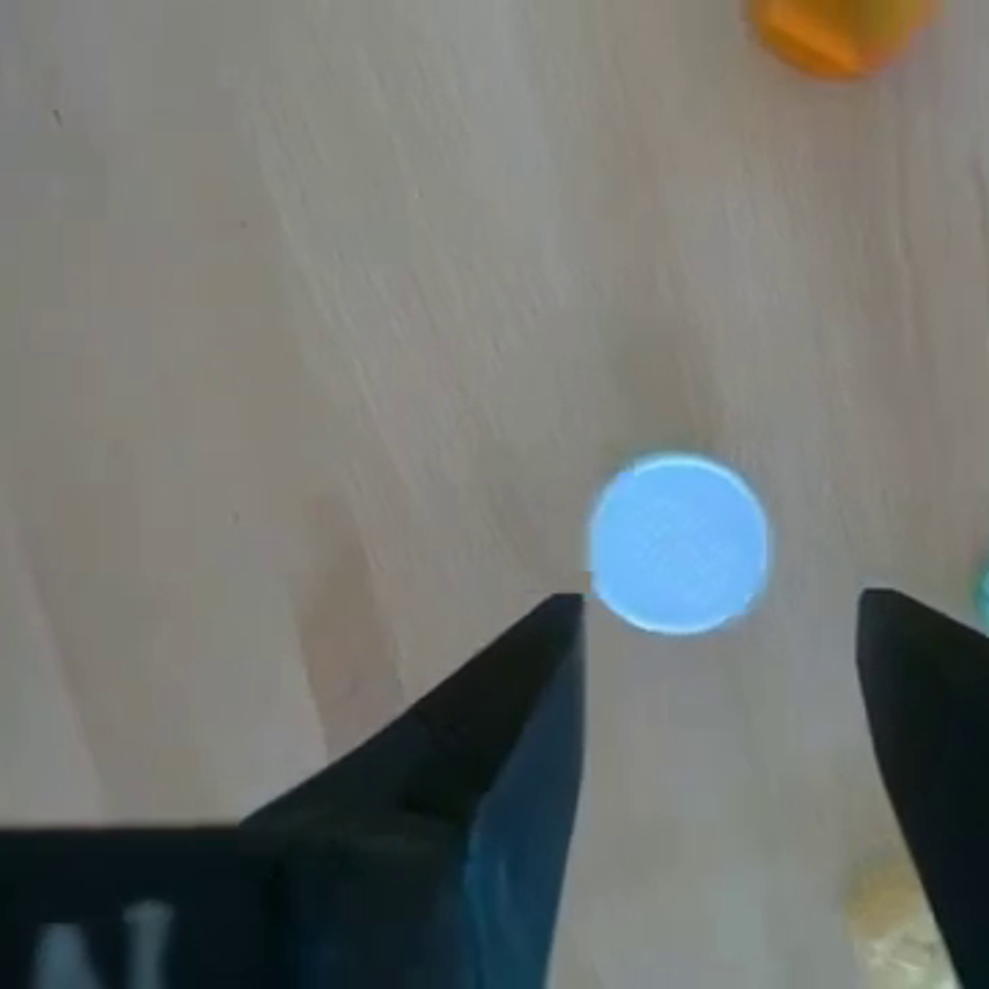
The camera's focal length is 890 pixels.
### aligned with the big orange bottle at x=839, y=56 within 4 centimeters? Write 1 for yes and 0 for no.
0

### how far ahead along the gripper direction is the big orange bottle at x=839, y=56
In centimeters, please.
9.0

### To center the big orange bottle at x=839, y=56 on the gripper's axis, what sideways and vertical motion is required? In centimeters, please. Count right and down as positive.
(3.0, -7.4)

